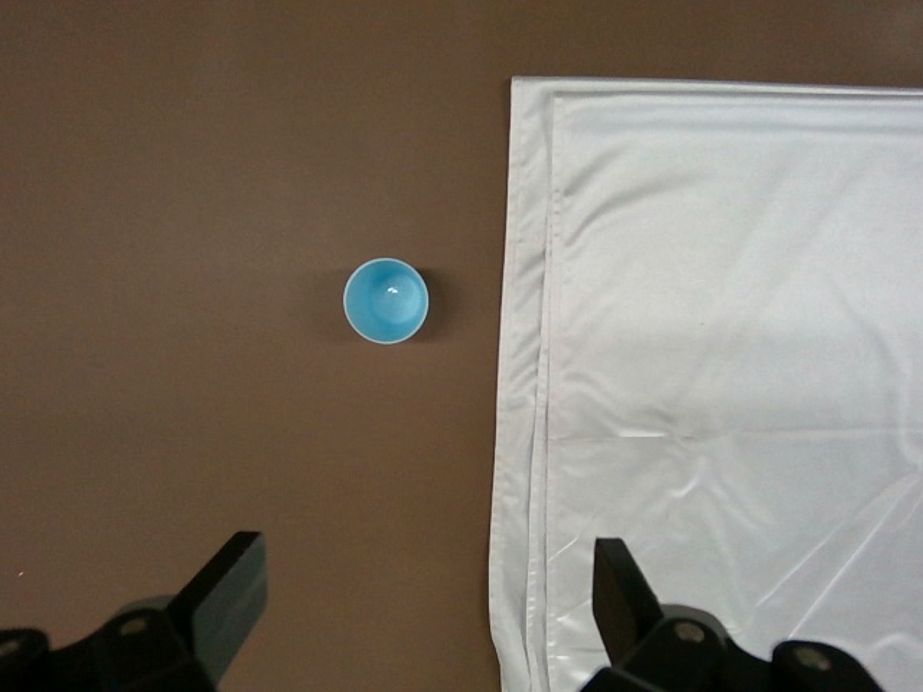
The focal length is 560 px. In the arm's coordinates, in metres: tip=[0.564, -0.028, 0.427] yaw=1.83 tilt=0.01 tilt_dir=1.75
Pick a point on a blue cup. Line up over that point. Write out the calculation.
Blue cup: pixel (385, 303)
Where the gripper would land: (454, 375)
Error right in the picture ≈ -0.069 m
Error up in the picture ≈ 0.077 m
Picture right, in the arm's axes = (cos(yaw), sin(yaw)) = (cos(1.83), sin(1.83)) = (-0.256, 0.967)
Picture up, in the arm's axes = (-sin(yaw), cos(yaw)) = (-0.967, -0.256)
Move = error right * picture right + error up * picture up = -0.069 * (-0.256, 0.967) + 0.077 * (-0.967, -0.256) = (-0.057, -0.086) m
New position = tip + move = (0.564, -0.028) + (-0.057, -0.086) = (0.507, -0.114) m
Length of the move = sqrt((-0.057)^2 + (-0.086)^2) = 0.103 m
Lined up before the move (within 0.02 m)? 0.103 >= 0.02, so no
